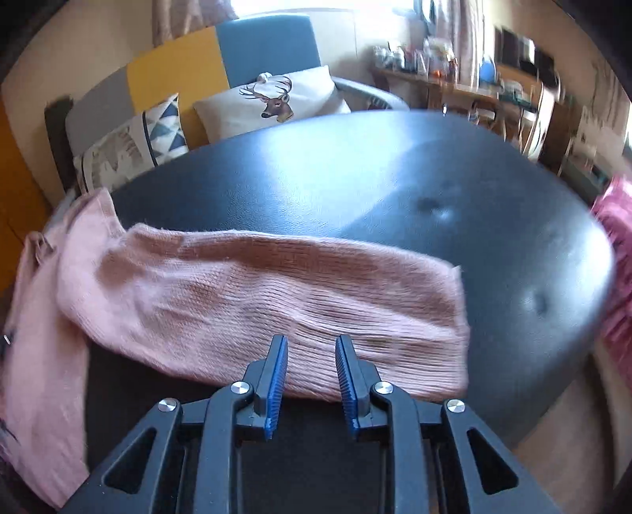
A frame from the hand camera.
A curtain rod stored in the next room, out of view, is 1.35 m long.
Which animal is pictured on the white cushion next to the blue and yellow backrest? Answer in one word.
Deer
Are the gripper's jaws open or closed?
The gripper is open.
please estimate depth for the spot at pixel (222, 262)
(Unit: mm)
187 mm
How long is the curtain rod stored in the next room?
1.35 m
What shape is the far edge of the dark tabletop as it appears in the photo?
Curved, rounded
